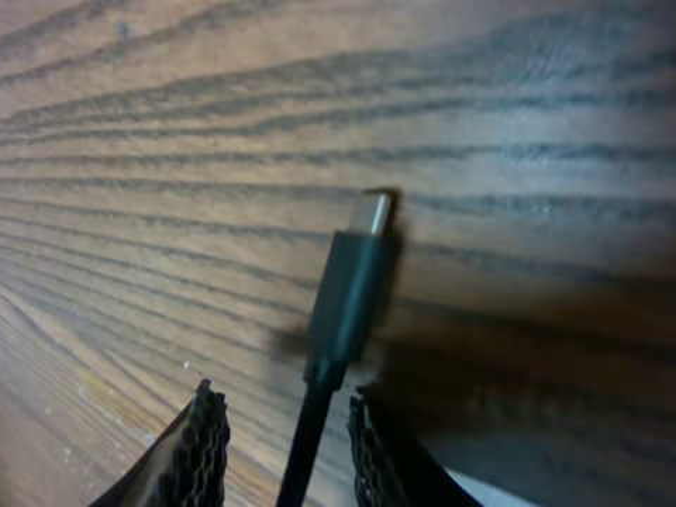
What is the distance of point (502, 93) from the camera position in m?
0.065

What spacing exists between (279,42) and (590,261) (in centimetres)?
6.1

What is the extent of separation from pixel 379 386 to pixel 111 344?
10.3 centimetres

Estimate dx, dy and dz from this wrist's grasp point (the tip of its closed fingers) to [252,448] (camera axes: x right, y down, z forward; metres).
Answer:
(-0.016, 0.020, 0.031)

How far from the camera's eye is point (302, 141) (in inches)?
3.30

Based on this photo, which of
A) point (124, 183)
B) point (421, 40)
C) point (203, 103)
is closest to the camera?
point (421, 40)

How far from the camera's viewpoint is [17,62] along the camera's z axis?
12.5 centimetres

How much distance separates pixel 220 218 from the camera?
4.01 inches

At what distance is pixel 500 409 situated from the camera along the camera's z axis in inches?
3.20

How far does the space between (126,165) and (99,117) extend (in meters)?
0.014

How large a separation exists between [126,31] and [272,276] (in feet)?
0.210

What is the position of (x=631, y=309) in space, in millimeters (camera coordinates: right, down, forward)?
(40, 8, 66)

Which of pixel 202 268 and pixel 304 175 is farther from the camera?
pixel 202 268

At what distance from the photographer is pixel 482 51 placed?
0.064 meters

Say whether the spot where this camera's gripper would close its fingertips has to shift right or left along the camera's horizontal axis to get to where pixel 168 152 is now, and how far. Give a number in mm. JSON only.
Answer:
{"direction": "left", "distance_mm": 32}

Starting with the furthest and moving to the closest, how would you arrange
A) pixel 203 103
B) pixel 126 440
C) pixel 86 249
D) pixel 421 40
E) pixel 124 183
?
pixel 126 440
pixel 86 249
pixel 124 183
pixel 203 103
pixel 421 40

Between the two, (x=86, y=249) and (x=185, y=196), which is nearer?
(x=185, y=196)

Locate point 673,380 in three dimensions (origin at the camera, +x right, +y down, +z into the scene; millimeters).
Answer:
(46, 17, 66)

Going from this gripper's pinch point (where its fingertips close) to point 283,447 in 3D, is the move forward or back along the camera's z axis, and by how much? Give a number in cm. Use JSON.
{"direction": "forward", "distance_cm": 2.3}

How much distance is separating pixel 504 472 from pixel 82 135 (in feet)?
0.421

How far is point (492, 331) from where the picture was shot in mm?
77

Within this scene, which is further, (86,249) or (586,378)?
(86,249)

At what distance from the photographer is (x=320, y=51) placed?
0.250ft

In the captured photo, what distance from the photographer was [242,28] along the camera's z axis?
0.082 meters

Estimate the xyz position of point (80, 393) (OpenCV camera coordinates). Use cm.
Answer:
(-10.6, 5.8, 17.9)

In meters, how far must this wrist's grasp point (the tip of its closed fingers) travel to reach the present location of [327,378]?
0.016
